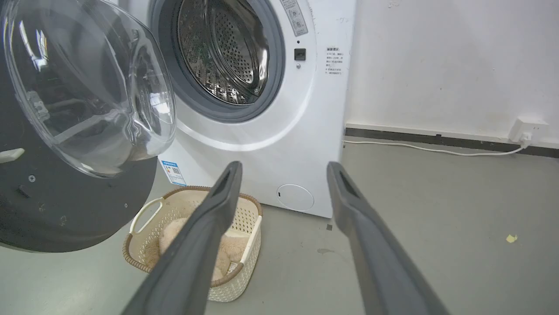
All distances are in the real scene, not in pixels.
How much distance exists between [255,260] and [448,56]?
941mm

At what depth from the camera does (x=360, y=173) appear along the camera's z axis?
84.8cm

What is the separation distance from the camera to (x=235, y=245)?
21.46 inches

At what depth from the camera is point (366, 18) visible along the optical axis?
2.540 ft

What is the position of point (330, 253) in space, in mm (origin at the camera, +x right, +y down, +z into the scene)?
(144, 273, 589)

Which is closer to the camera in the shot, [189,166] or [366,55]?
[189,166]

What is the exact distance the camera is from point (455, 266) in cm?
52.9

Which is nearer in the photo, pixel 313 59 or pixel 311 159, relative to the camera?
pixel 313 59

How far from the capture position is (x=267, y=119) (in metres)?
0.529

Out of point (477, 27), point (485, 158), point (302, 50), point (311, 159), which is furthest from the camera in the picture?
point (485, 158)

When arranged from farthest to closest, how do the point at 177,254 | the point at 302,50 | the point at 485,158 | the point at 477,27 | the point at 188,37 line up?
the point at 485,158
the point at 477,27
the point at 188,37
the point at 302,50
the point at 177,254

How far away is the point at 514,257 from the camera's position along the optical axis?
526mm

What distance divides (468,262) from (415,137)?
56.9 cm

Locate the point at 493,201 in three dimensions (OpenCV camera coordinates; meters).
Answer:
(0.708, 0.155, 0.678)

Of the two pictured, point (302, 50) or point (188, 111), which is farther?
point (188, 111)

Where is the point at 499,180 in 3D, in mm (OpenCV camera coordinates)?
(802, 96, 745)

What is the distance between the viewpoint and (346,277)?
533 mm

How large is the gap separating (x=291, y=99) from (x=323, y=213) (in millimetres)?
357

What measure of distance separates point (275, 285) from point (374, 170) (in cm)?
57.1

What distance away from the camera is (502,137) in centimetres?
84.2

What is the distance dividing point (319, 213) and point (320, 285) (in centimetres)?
19.3

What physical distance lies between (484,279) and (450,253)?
88 mm

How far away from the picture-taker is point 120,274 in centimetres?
57.3
